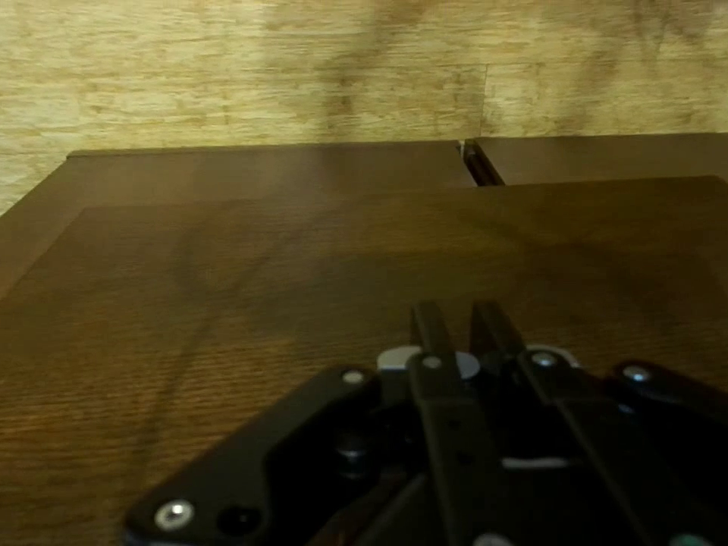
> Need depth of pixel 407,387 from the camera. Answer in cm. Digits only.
12.2
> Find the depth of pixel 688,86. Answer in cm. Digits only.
104.1
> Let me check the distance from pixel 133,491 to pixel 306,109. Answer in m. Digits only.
0.957
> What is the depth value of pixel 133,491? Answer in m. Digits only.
0.133
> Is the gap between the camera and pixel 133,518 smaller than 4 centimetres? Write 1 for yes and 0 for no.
0
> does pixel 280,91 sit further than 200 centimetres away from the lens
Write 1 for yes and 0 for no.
0
